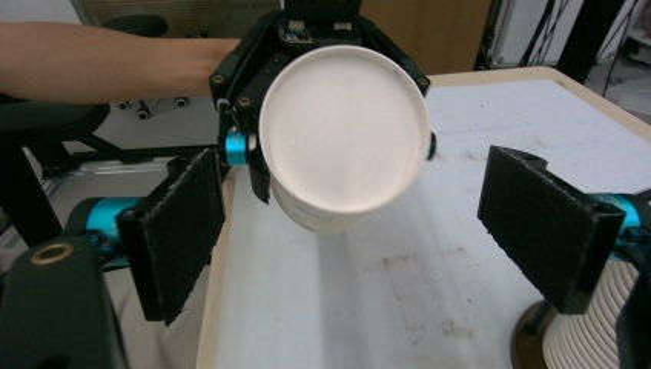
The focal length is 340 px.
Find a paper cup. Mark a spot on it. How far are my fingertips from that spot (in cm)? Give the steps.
Where the fingertips would meet: at (351, 203), depth ~ 11.2 cm
Paper cup: at (344, 119), depth ~ 10.9 cm
Ahead = object depth - fingertip depth = 10.9 - 11.2 = -0.3 cm
Right of the fingertips ~ -0.3 cm
Down from the fingertips ~ -2.8 cm
Distance = sqrt(ahead**2 + right**2 + down**2) = sqrt((-0.3)**2 + (-0.3)**2 + (-2.8)**2) = 2.8 cm
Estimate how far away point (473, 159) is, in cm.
39.9
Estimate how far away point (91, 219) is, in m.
0.078
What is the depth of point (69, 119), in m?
0.406
